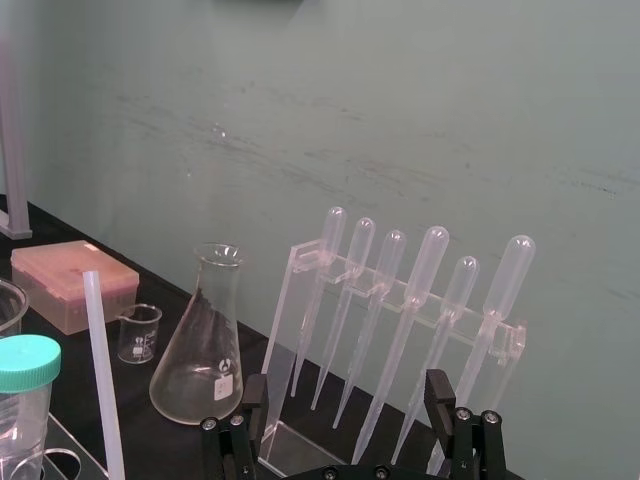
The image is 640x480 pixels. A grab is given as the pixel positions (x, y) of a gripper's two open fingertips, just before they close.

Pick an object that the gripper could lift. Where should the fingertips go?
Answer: [[106, 337], [168, 338]]

